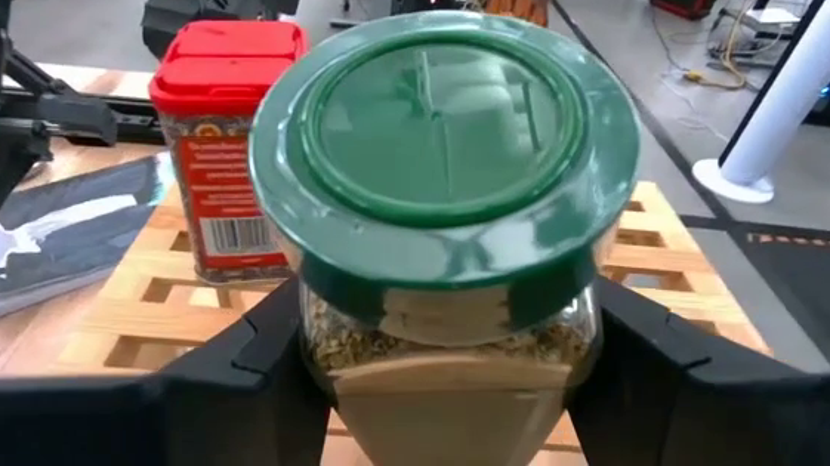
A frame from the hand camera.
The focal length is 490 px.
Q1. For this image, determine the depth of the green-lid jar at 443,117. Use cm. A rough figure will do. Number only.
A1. 7

